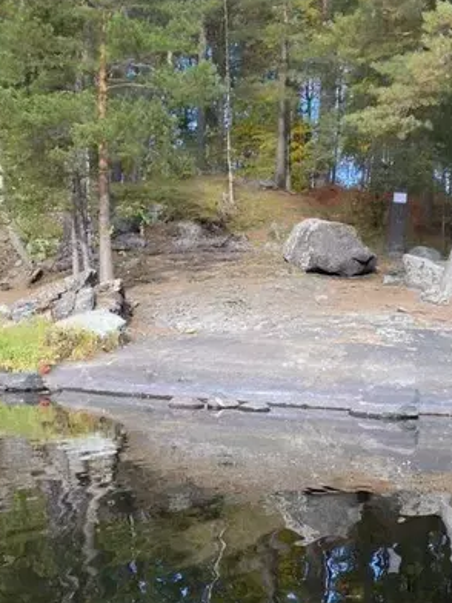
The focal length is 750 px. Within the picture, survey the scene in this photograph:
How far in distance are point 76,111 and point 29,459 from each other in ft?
23.8

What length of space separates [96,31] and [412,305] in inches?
295

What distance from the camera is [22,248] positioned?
17.7m

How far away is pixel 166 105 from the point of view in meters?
13.9

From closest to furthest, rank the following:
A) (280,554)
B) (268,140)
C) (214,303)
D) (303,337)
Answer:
(280,554) → (303,337) → (214,303) → (268,140)

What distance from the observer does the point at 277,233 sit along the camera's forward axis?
778 inches

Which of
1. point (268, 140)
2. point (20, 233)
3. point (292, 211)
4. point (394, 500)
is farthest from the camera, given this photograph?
point (268, 140)

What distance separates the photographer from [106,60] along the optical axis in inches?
509

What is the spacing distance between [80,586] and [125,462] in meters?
2.92

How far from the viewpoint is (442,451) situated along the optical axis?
7.55 meters

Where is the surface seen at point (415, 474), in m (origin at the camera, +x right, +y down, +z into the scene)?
(1.66, 1.51, 6.58)

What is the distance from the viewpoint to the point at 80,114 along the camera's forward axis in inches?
494

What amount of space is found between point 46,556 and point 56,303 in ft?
31.7

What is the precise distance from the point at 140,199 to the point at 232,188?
4.85 meters

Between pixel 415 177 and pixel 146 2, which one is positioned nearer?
pixel 146 2

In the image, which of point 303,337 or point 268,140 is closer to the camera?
point 303,337

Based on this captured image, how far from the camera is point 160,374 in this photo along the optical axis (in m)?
10.6

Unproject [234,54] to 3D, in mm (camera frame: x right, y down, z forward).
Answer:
(299, -9083, 27488)

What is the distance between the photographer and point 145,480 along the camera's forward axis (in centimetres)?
625

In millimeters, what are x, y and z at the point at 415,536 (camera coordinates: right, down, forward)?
(1238, 1533, 4918)

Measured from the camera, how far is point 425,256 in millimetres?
17958

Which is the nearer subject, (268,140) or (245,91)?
(245,91)

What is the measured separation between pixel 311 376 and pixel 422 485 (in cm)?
397
